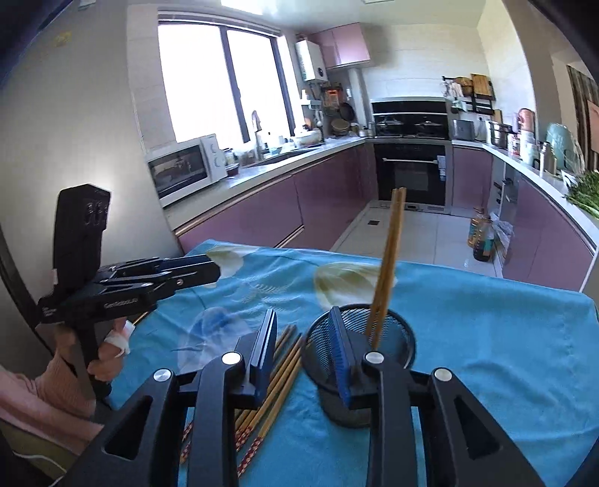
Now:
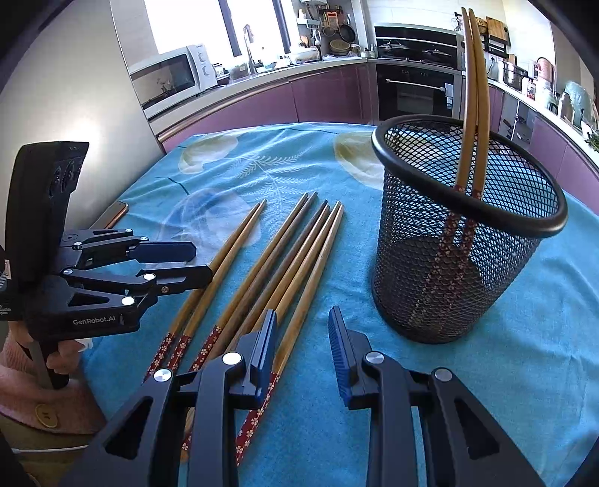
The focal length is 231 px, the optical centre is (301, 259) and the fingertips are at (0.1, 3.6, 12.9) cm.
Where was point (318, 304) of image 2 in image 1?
[288, 401]
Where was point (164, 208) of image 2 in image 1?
[187, 316]
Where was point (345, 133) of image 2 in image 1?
[324, 266]
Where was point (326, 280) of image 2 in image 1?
[294, 388]
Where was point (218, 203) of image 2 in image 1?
[228, 324]
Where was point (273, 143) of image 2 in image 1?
[270, 271]
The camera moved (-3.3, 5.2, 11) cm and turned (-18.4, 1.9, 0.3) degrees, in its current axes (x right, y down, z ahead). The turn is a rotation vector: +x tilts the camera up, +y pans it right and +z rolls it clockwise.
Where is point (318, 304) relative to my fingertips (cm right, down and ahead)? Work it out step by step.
Same point in image 1: (288, 401)
Lens distortion: too large to triangulate
Estimated depth ≈ 14.4 cm
Right of the camera = (x - centre x) × depth / focal length = (318 - 301) × 14.4 / 231 = 1.1 cm
Down from the camera = (y - centre y) × depth / focal length = (304 - 259) × 14.4 / 231 = 2.8 cm
From the fingertips = (right, down, depth) - fingertips = (1.1, 2.8, 14.4) - (0.1, 3.6, 12.9) = (1.0, -0.8, 1.5) cm
Would the fingertips close on that exact spot? no
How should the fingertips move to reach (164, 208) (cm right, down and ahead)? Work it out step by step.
Same point in image 1: (187, 316)
Lens distortion: too large to triangulate
Estimated depth ≈ 26.2 cm
Right of the camera ≈ -18.2 cm
Down from the camera ≈ -6.7 cm
From the fingertips = (right, down, depth) - fingertips = (-18.2, -6.7, 26.2) - (0.1, 3.6, 12.9) = (-18.3, -10.3, 13.3) cm
Would the fingertips close on that exact spot? no
